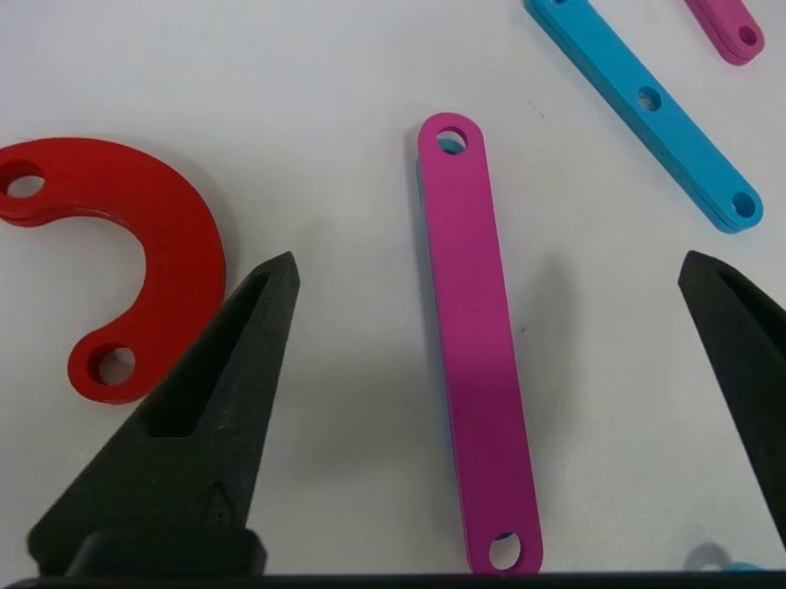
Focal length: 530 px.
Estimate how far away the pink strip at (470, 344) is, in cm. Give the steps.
Real size ≈ 2.1 cm
Edges: (439, 349), (513, 339)
Size in the image = √((513 − 439)² + (349 − 339)²) = 75 px
Distance from the camera = focal length × real size / size in the image = 530 × 2.1 / 75 = 14.8 cm
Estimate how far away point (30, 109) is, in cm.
13.9
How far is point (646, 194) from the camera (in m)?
0.18
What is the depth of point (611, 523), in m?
0.15
